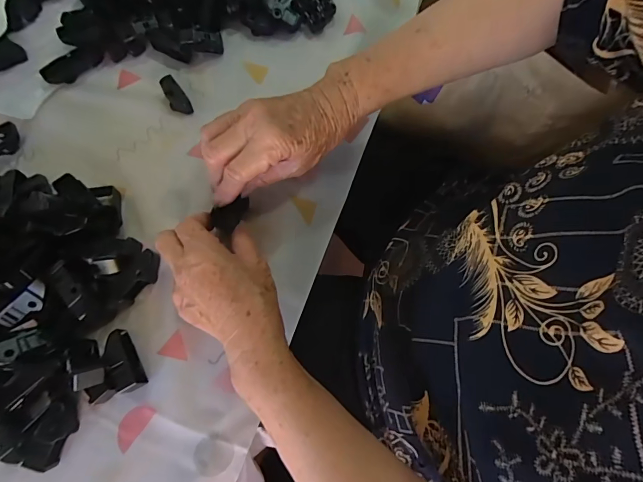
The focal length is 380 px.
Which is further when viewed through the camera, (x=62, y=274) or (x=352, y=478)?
(x=62, y=274)

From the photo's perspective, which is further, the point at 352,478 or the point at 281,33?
the point at 281,33

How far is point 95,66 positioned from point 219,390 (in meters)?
0.371

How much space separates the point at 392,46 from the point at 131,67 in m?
0.290

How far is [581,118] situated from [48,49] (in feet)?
1.867

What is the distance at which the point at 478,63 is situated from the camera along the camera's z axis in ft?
1.021

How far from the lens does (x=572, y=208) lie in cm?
23.4

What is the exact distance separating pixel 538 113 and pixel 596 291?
257 millimetres

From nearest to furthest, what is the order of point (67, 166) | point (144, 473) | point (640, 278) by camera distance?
point (640, 278)
point (144, 473)
point (67, 166)

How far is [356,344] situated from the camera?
40.4 centimetres

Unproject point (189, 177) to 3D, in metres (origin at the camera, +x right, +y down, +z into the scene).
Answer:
(-0.132, -0.063, 0.375)

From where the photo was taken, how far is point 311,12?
410 mm

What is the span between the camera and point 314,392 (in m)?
0.271

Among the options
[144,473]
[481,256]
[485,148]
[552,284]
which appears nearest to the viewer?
[552,284]

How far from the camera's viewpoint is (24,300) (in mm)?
294

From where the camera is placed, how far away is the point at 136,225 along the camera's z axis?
36.3cm

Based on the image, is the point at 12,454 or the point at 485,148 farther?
the point at 485,148

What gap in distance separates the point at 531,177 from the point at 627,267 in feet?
0.345

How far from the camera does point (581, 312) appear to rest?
207mm

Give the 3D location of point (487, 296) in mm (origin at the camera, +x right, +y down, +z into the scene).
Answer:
(111, 37, 252)

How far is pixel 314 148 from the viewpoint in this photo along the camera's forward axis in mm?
313

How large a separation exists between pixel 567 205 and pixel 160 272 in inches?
12.93

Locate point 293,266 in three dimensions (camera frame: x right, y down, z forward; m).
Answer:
(-0.027, 0.024, 0.358)
